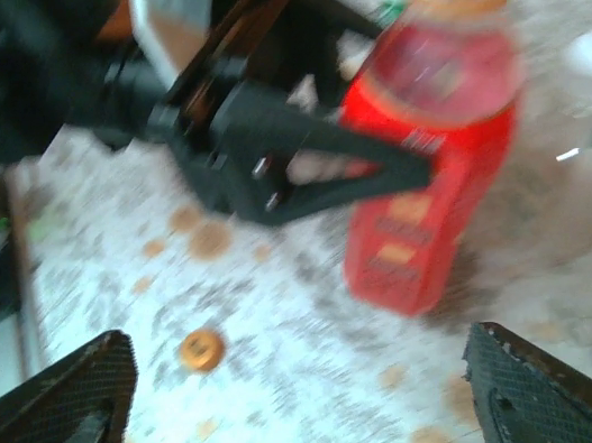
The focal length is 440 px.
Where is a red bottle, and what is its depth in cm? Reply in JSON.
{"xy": [437, 85], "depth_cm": 14.5}
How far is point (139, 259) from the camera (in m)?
0.40
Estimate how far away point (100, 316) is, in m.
0.37
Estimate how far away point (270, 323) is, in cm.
33.3
